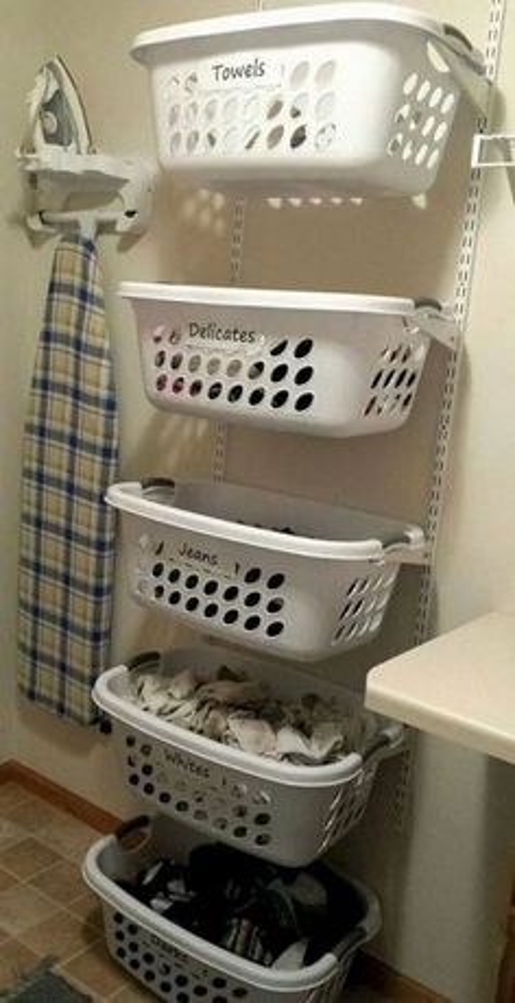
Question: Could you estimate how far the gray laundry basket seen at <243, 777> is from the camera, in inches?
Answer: About 103.8 in

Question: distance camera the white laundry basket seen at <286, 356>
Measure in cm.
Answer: About 255.9 cm

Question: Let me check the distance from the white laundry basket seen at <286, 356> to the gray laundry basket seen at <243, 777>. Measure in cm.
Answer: About 79.4 cm

